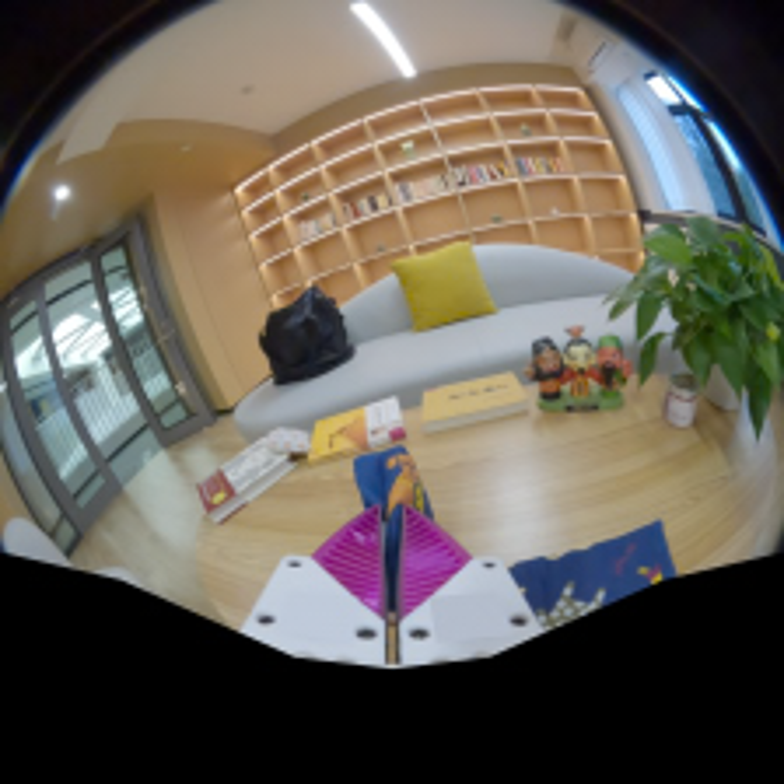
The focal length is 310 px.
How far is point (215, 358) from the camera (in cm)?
228.8
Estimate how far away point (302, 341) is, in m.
1.175
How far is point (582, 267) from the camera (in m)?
1.217
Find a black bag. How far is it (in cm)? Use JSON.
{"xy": [306, 337], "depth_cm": 118.1}
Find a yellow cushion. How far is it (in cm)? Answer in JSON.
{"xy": [446, 285], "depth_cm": 133.8}
